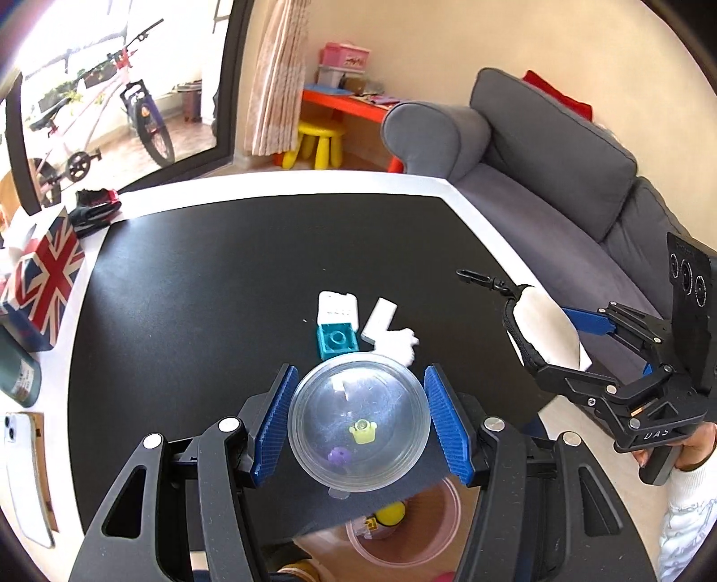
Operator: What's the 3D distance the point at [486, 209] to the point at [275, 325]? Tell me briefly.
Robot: Estimated: 23.0 inches.
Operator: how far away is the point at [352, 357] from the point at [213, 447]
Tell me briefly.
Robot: About 2.5 inches, straight-line.
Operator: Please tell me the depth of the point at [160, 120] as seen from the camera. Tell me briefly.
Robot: 38.5 inches, roughly.
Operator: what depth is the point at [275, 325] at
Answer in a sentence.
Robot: It's 10.6 inches away.
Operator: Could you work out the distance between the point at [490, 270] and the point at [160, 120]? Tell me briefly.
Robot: 69.6 inches or so.
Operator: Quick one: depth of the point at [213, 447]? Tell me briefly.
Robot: 2.4 inches.
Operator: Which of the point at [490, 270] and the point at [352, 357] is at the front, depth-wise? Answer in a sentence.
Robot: I'd say the point at [352, 357].
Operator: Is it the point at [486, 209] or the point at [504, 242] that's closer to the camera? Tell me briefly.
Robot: the point at [504, 242]
